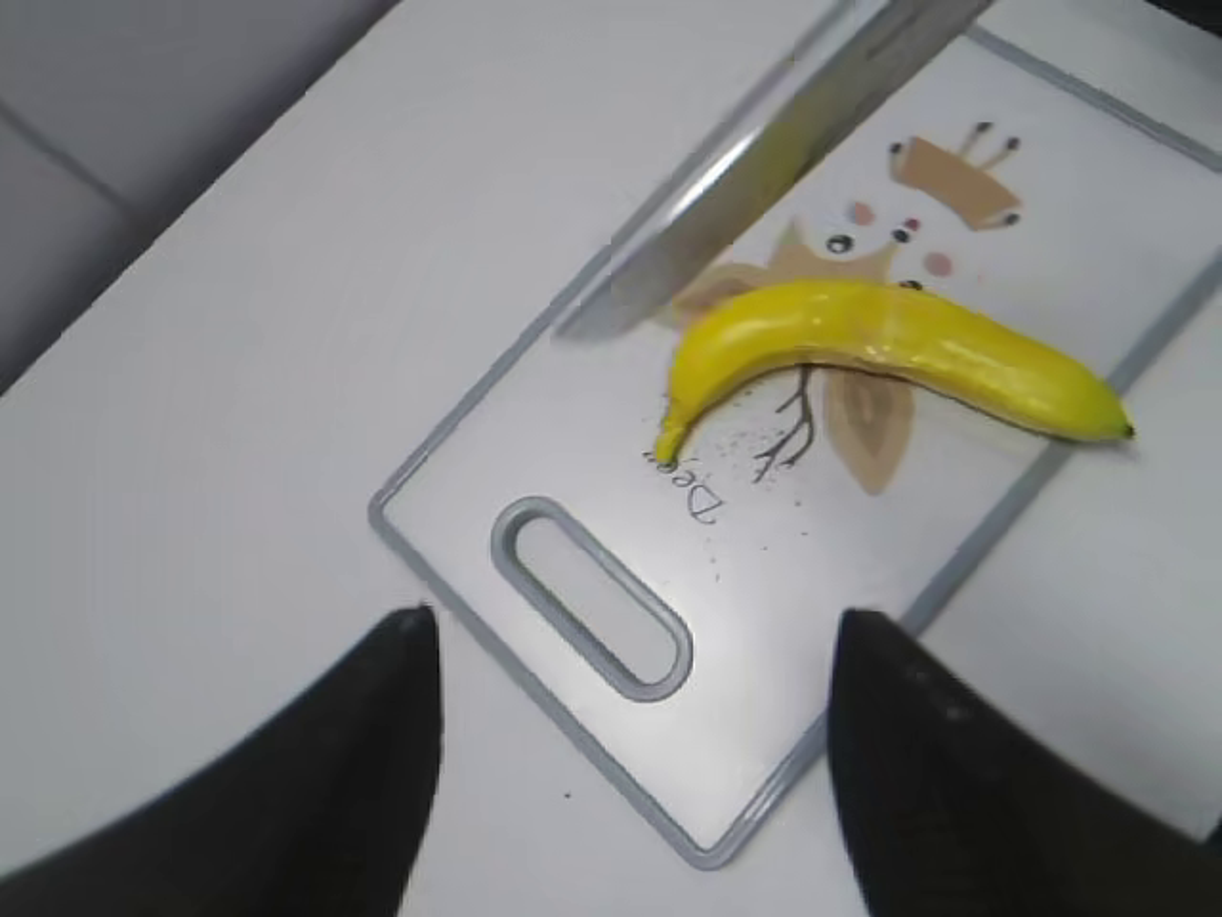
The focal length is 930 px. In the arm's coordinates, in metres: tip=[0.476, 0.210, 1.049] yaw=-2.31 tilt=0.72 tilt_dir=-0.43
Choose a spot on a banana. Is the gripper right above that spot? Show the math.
Banana: pixel (902, 333)
Where the gripper would land: (803, 726)
Gap right in the picture ≈ 0.049 m
Gap up in the picture ≈ 0.149 m
Picture right, in the arm's axes = (cos(yaw), sin(yaw)) = (cos(-2.31), sin(-2.31)) = (-0.674, -0.739)
Picture up, in the arm's axes = (-sin(yaw), cos(yaw)) = (0.739, -0.674)
Move = gap right × picture right + gap up × picture up = 0.049 × (-0.674, -0.739) + 0.149 × (0.739, -0.674) = (0.077, -0.137) m
New position = tip + move = (0.476, 0.210) + (0.077, -0.137) = (0.553, 0.073) m
Length of the move = √(0.077² + (-0.137)²) = 0.157 m
Lined up (within 0.02 m)? 0.157 ≥ 0.02, so no
